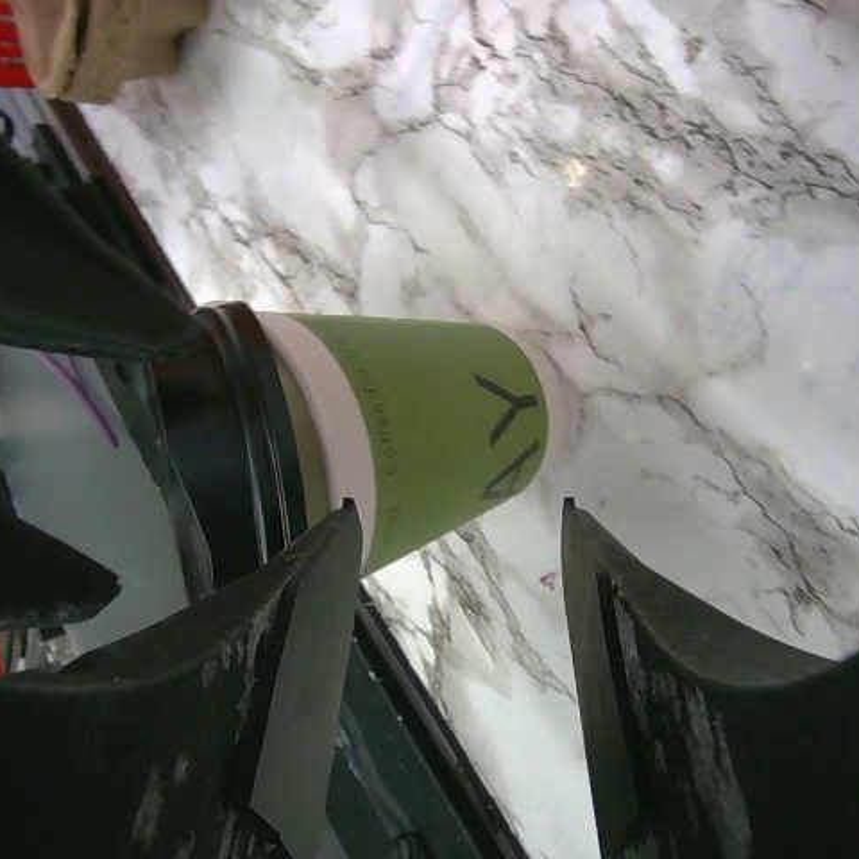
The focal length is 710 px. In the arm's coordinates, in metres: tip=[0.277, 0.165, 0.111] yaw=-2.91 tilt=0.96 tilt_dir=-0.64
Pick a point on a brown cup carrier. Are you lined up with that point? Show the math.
Brown cup carrier: at (83, 45)
Where the gripper would land, going straight down: (683, 448)
Gap right in the image ≈ -0.282 m
Gap up in the image ≈ 0.168 m
Image right, in the arm's axes = (cos(yaw), sin(yaw)) = (cos(-2.91), sin(-2.91)) = (-0.973, -0.230)
Image up, in the arm's axes = (-sin(yaw), cos(yaw)) = (0.230, -0.973)
Move = gap right × image right + gap up × image up = -0.282 × (-0.973, -0.230) + 0.168 × (0.230, -0.973) = (0.313, -0.099) m
Target = tip + move = (0.277, 0.165) + (0.313, -0.099) = (0.590, 0.066) m
Length of the move = √(0.313² + (-0.099)²) = 0.328 m
Lined up (within 0.02 m)? 0.328 ≥ 0.02, so no
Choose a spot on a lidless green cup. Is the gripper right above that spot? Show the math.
Lidless green cup: at (425, 421)
Where the gripper would land, going straight down: (683, 448)
Gap right in the image ≈ -0.038 m
Gap up in the image ≈ 0.014 m
Image right, in the arm's axes = (cos(yaw), sin(yaw)) = (cos(-2.91), sin(-2.91)) = (-0.973, -0.230)
Image up, in the arm's axes = (-sin(yaw), cos(yaw)) = (0.230, -0.973)
Move = gap right × image right + gap up × image up = -0.038 × (-0.973, -0.230) + 0.014 × (0.230, -0.973) = (0.040, -0.005) m
Target = tip + move = (0.277, 0.165) + (0.040, -0.005) = (0.317, 0.160) m
Length of the move = √(0.040² + (-0.005)²) = 0.040 m
Lined up (within 0.02 m)? 0.040 ≥ 0.02, so no
